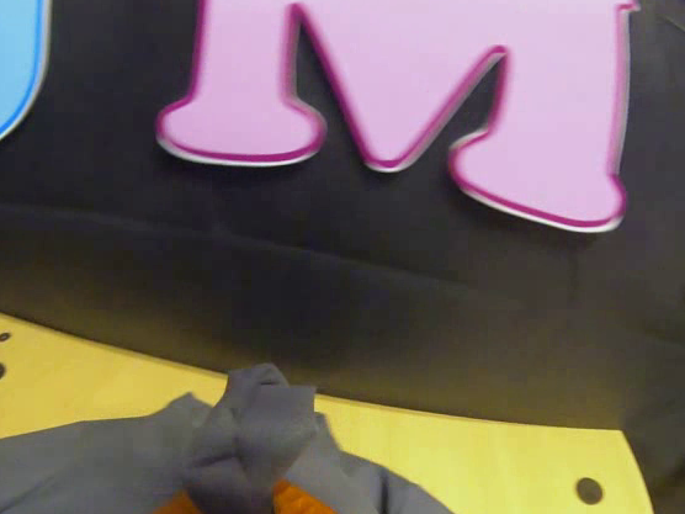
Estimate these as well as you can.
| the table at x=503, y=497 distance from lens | 33 centimeters |
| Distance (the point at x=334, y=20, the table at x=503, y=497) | 50 centimeters |
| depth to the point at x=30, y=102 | 22 centimeters |
